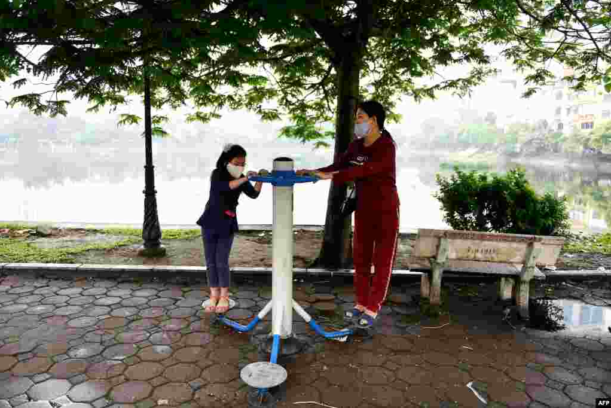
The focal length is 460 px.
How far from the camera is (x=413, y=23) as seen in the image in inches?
193

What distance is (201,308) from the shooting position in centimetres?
467

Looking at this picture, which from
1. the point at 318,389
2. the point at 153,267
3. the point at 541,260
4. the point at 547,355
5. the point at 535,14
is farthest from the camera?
the point at 535,14

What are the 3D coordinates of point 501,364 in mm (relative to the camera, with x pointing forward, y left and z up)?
(3663, -1577, -1289)

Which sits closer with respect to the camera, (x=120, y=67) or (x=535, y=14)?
(x=120, y=67)

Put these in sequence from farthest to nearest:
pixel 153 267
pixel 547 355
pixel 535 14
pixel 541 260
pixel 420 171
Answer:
pixel 420 171 → pixel 535 14 → pixel 153 267 → pixel 541 260 → pixel 547 355

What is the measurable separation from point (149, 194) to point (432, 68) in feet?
15.7

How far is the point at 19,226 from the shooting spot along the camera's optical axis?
29.6 ft

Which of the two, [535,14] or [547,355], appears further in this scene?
[535,14]

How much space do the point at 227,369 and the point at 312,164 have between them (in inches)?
1214

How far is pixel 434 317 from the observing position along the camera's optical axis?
4.59 m

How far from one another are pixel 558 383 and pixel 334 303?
222 cm

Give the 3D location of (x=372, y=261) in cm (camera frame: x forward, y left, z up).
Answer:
(430, -63, -54)

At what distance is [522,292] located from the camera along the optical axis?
15.2 feet

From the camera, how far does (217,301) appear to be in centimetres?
463

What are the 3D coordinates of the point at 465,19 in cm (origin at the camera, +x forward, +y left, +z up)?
(727, -255, 294)

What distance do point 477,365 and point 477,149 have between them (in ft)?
187

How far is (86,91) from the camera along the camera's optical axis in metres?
4.70

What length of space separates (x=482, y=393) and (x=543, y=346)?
114cm

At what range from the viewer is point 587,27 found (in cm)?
564

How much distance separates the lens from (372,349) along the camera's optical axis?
3.88 meters

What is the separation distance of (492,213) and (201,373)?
4914 millimetres

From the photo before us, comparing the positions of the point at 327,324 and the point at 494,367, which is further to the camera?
the point at 327,324
